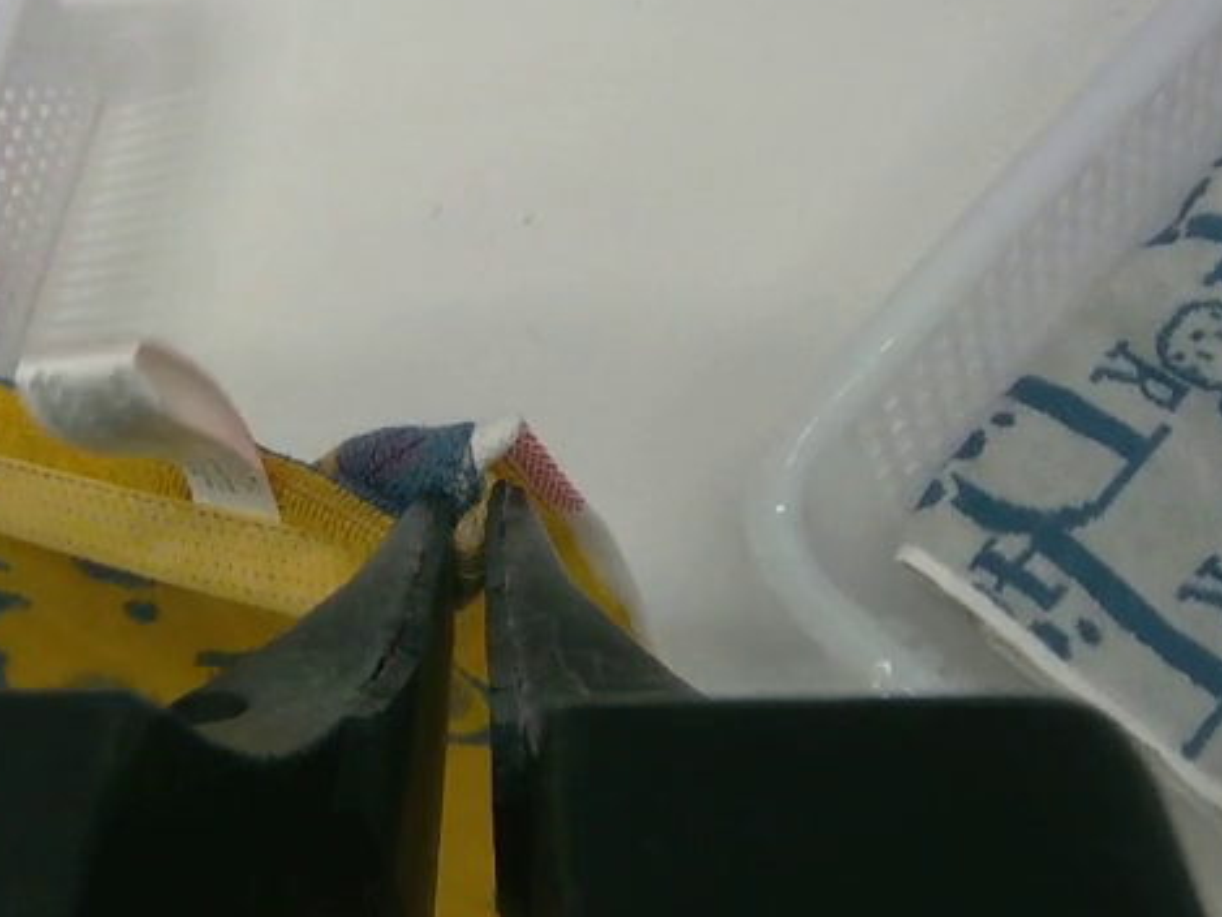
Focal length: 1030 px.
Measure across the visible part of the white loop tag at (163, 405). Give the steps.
Physical size: about 1.7 cm
Edges: (140, 456), (186, 357)
Apparent size = sqrt((186 - 140)^2 + (456 - 357)^2) = 109 px
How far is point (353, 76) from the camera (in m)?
0.489
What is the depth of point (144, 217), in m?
0.491
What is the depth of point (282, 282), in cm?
45.5
